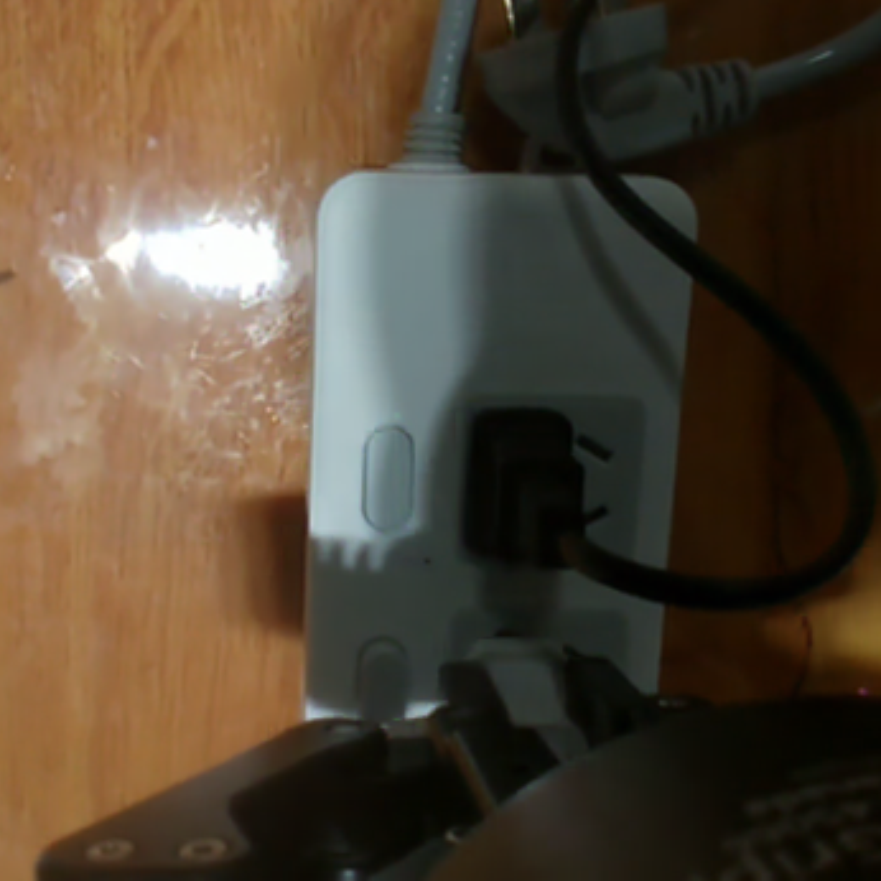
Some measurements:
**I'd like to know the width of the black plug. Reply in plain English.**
Close to 2.2 centimetres.

